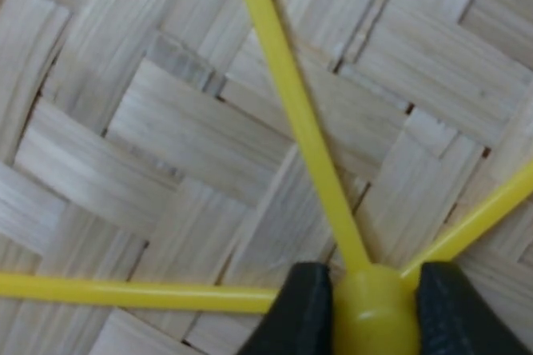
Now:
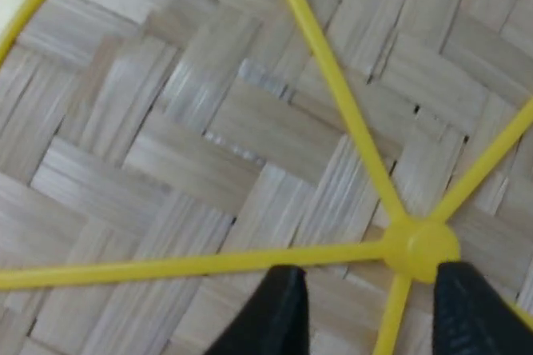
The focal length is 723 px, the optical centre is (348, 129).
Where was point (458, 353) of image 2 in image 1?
on the gripper
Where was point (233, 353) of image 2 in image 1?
on the gripper
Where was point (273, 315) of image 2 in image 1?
on the gripper
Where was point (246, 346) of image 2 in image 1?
on the gripper
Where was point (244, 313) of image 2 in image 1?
on the gripper
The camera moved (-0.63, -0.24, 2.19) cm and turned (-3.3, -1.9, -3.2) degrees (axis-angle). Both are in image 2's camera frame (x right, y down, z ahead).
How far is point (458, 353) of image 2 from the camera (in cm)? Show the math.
In image 1: it moves with the camera, so can't triangulate
Depth by eye ~ 10.0 cm
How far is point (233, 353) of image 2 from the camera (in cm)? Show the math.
In image 1: it moves with the camera, so can't triangulate
Depth by eye ~ 8.6 cm
